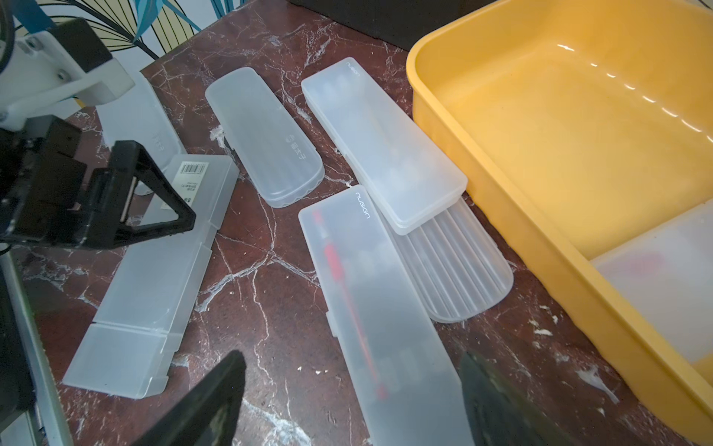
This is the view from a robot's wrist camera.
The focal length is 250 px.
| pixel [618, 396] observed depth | 6.8 inches. |
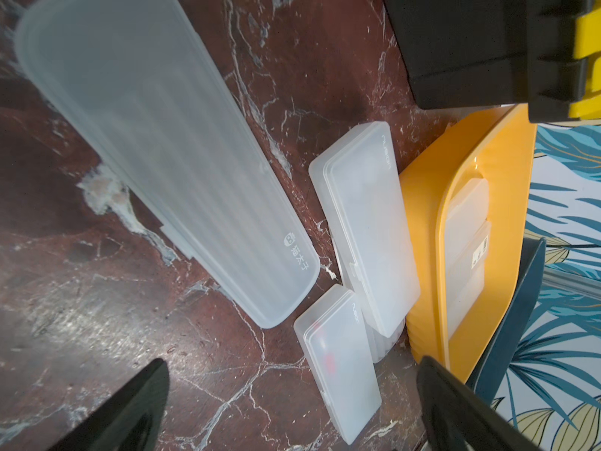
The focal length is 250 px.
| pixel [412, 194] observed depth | 9.9 inches. |
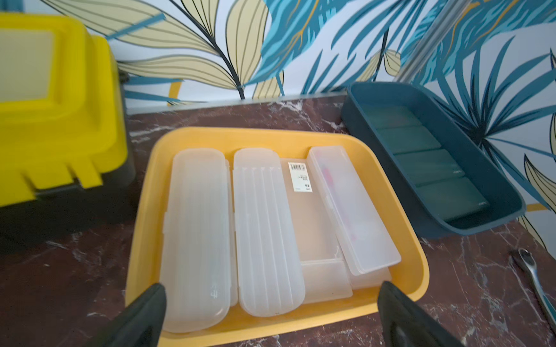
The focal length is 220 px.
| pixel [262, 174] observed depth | 13.3 inches. |
